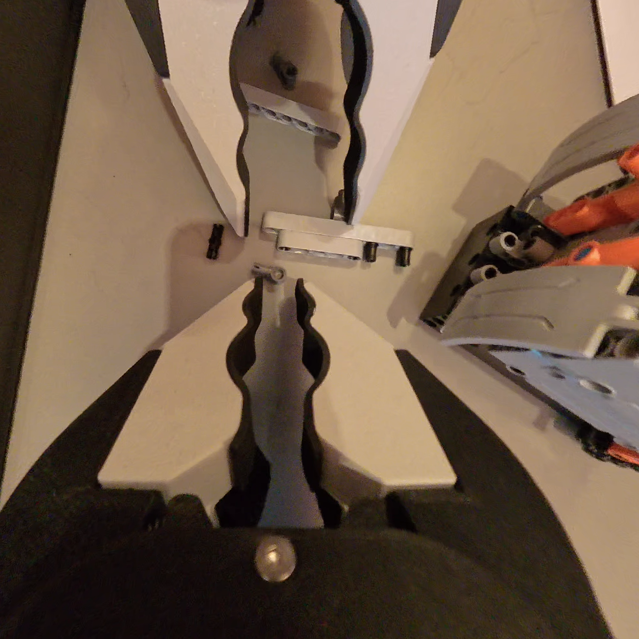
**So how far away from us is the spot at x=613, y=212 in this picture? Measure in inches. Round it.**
I'd say 5 inches.

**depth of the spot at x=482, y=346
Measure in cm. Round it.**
Looks like 16 centimeters.

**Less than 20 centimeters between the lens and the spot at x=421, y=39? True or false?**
True

